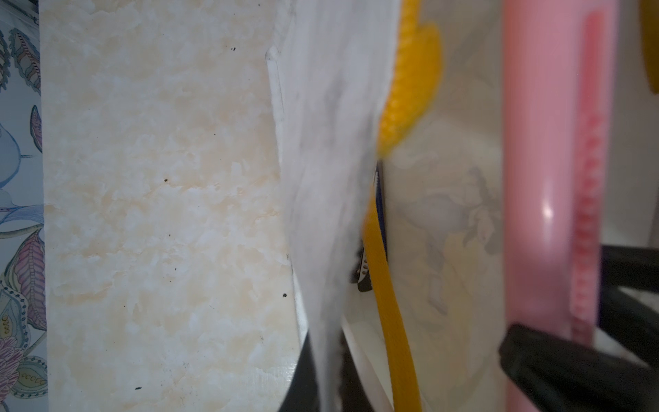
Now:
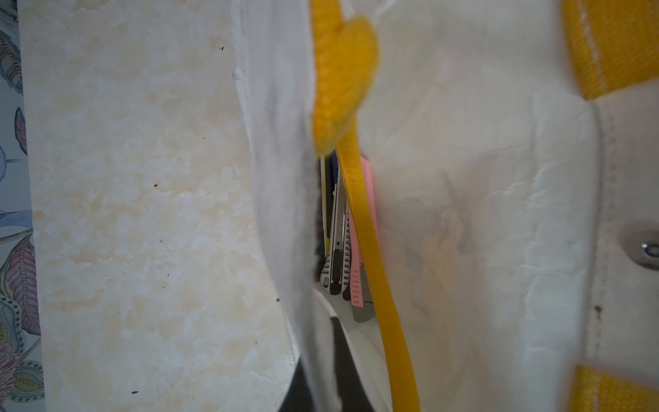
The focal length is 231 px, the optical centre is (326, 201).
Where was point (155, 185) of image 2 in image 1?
[166, 180]
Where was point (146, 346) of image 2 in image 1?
[151, 341]
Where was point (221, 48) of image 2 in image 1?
[233, 49]
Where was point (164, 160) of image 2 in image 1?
[174, 156]
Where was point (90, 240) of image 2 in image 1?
[99, 234]
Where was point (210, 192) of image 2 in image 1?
[219, 187]
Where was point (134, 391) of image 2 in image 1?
[138, 387]
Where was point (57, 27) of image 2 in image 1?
[76, 29]
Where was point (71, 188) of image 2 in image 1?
[83, 182]
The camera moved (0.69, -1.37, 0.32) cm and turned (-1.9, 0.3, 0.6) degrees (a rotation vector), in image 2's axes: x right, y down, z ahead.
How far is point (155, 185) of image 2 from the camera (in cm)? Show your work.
Same point in image 1: (166, 180)
Lens distortion: small
With the camera's turn undone = (166, 180) rotated by (1.9, -0.3, -0.6) degrees = (163, 174)
Parallax in y = 174 − 185 = -11 px
Pixels from centre = 174 − 201 = -27 px
Depth = (focal length × move down − pixels from centre × move ahead) / parallax = (231 × (-1.37) − (-27) × 0.32) / (-11) = (-316.47 − (-8.64)) / (-11) = -307.83 / (-11) = 28.0 cm
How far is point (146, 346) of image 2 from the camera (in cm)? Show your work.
Same point in image 1: (151, 341)
Lens distortion: small, but non-square pixels can throw off triangulation
Depth ≈ 27.7 cm
